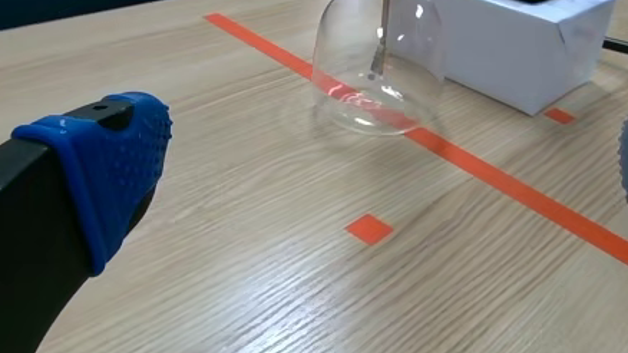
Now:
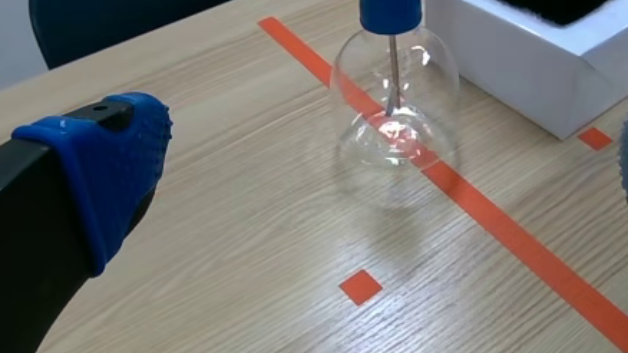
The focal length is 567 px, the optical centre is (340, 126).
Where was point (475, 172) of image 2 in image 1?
[459, 137]
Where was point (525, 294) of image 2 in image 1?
[538, 232]
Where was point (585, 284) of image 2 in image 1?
[591, 223]
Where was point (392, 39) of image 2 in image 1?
out of view
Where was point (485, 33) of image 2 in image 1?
[455, 15]
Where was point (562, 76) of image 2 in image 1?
[537, 47]
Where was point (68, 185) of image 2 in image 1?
on the gripper
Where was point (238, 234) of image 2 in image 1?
[218, 185]
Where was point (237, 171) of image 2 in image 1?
[205, 131]
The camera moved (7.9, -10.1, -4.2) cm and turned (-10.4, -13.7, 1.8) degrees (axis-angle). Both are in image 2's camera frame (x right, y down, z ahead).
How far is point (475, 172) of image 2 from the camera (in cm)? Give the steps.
Same point in image 1: (459, 137)
Lens distortion: small
Without the rotation = (459, 137) rotated by (10.4, 13.7, -1.8) degrees = (613, 23)
Parallax in y = 23 - 172 = -149 px
Pixels from centre = 23 - 126 = -103 px
Depth = (focal length · move down - pixels from centre · move ahead) / parallax = (567 · (-10.1) - (-103) · (-4.2)) / (-149) = (-5726.7 - 432.6) / (-149) = -6159.3 / (-149) = 41.3 cm
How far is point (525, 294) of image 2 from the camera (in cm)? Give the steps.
Same point in image 1: (538, 232)
Lens distortion: small
Without the rotation = (538, 232) rotated by (10.4, 13.7, -1.8) degrees = (704, 125)
Parallax in x = 704 - 525 = 179 px
Pixels from centre = 704 - 340 = 364 px
Depth = (focal length · move right - pixels from centre · move ahead) / parallax = (567 · 7.9 - 364 · (-4.2)) / 179 = (4479.3 - (-1528.8)) / 179 = 6008.1 / 179 = 33.6 cm
